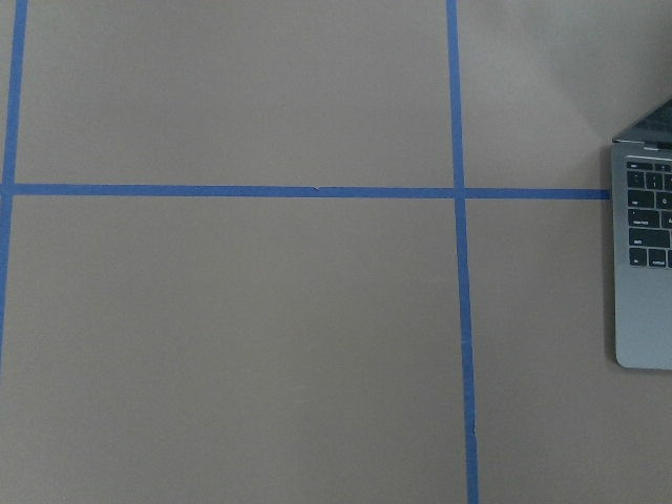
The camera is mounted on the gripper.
the depth at the surface at column 48, row 406 in centimetres? Just the number.
40.8
How far into the scene is the surface at column 40, row 151, counting from the camera in centimetres? Just the number.
43.2
How far off is the surface at column 366, row 335 from whoever took this picture in centimetres? Just the number.
43.6
Find the real distance, not the image one, between the surface at column 366, row 335 and the surface at column 210, row 292. Report lengths in centimetres. Just the number.
14.4
Tell me the distance between the surface at column 48, row 406 and the surface at column 437, row 470. Report lengths in centimetres. Just the number.
33.6
Depth estimate for the surface at column 437, row 470, please. Report lengths in centimetres. Just the number.
42.7
distance camera the surface at column 210, row 292
Report lengths in centimetres. Just the number.
42.9
